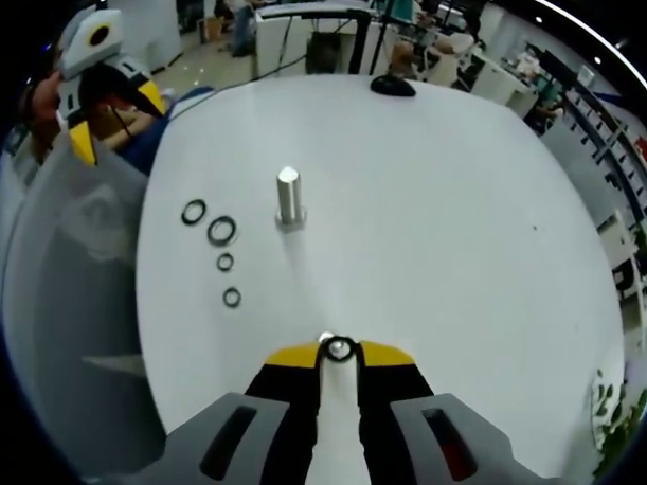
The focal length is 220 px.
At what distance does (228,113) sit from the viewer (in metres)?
0.322

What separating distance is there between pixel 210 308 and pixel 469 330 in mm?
262

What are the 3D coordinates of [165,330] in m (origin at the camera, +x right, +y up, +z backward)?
(-0.156, -0.086, -0.167)

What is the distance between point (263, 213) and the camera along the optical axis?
233 millimetres

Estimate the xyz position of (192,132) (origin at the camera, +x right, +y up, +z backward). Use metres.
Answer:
(-0.222, 0.183, -0.297)

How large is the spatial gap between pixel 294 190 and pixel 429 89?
551 mm

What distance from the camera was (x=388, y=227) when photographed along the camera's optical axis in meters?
0.236

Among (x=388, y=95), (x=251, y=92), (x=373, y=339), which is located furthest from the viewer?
(x=388, y=95)

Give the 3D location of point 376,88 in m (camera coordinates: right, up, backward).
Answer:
(0.108, 0.326, -0.383)

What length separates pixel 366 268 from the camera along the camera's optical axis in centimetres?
21.3

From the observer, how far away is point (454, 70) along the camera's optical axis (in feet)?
4.318

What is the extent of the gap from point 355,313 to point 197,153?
301 mm

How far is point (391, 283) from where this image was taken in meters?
0.208

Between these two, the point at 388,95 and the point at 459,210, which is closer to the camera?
the point at 459,210

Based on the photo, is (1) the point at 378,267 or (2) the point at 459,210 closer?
(1) the point at 378,267

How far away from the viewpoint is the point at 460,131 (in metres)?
0.361

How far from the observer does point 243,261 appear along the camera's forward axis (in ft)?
0.680

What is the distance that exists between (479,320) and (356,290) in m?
0.147

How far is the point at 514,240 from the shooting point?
24.7 centimetres

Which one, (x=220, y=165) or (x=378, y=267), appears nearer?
(x=378, y=267)

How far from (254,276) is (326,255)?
72 mm

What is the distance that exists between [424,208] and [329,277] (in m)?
0.147

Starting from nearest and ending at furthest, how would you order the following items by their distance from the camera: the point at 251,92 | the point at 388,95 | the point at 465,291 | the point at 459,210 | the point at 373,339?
the point at 373,339 → the point at 465,291 → the point at 459,210 → the point at 251,92 → the point at 388,95
